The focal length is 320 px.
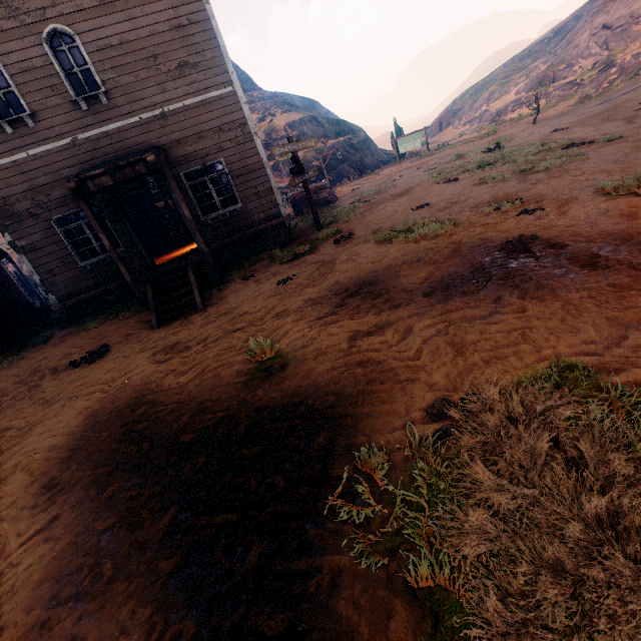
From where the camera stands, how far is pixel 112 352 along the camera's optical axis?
7391 mm

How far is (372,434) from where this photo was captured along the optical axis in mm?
2752

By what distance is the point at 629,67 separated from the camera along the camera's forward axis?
2331cm

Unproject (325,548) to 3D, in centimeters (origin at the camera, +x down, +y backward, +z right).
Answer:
(145, -204, 3)

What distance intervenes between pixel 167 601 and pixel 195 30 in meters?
12.5

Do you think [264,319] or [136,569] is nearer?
[136,569]

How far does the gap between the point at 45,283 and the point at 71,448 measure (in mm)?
8365

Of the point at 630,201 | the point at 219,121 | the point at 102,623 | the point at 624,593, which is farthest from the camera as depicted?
the point at 219,121

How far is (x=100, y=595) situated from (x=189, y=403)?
2135mm

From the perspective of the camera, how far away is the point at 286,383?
385cm

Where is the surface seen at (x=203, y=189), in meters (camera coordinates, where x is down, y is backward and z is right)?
(-6.63, -16.25, -5.92)

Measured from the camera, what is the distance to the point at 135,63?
8.94m

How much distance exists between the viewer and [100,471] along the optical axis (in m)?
3.53

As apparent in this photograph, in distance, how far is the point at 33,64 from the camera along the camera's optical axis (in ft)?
27.5

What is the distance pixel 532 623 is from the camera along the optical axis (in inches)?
55.1

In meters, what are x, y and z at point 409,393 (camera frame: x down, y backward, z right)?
(0.69, -3.04, 0.84)

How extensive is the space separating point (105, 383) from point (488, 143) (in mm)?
23853

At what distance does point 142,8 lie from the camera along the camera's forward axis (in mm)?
8617

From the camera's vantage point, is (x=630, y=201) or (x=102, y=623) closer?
(x=102, y=623)

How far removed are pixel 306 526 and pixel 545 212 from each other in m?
7.01

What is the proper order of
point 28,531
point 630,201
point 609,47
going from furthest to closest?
1. point 609,47
2. point 630,201
3. point 28,531

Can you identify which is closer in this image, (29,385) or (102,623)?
(102,623)

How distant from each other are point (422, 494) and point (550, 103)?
3909 cm
